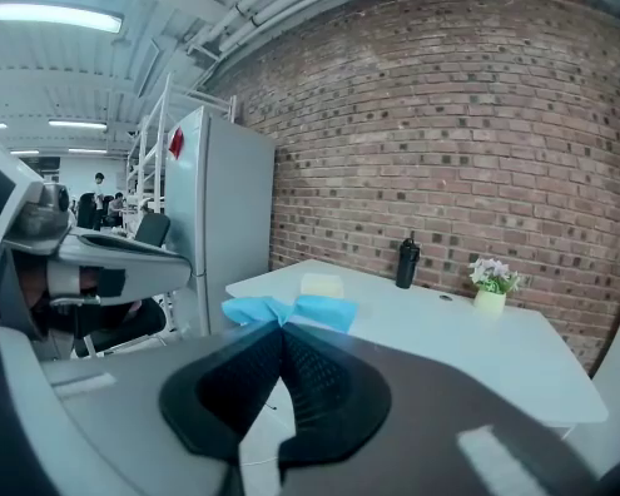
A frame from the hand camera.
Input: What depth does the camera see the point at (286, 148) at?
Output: 113.5cm
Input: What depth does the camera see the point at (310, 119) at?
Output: 100.8cm
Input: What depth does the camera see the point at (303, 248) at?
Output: 117.8cm
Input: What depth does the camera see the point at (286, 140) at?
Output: 112.6cm
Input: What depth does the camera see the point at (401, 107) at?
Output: 73.6cm
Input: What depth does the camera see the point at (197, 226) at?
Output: 77.8cm
